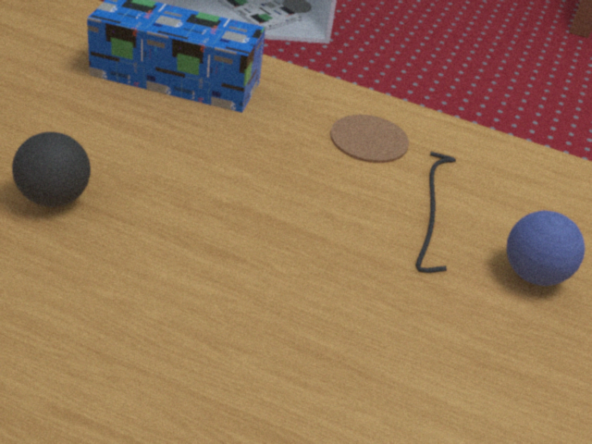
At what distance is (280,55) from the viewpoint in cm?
238.3

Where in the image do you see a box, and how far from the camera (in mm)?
(176, 52), 837 mm

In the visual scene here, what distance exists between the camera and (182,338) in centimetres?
61.5

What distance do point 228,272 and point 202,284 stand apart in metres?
0.027

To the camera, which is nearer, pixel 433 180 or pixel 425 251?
pixel 425 251

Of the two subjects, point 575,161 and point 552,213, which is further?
point 575,161

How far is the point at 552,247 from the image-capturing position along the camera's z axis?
0.668 meters

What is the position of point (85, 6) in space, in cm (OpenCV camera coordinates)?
(-26.9, -27.6, 100.7)

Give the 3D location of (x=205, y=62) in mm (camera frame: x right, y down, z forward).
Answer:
(-96, -169, 836)

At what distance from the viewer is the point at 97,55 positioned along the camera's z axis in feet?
2.833

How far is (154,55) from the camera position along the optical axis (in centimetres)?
84.5

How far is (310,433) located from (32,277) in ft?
0.856

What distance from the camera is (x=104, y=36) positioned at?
2.776ft

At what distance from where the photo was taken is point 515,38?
267.6cm

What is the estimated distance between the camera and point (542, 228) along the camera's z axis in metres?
0.675

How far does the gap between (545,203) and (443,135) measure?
14.0 cm

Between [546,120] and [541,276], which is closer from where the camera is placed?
[541,276]

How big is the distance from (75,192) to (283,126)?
0.258 meters
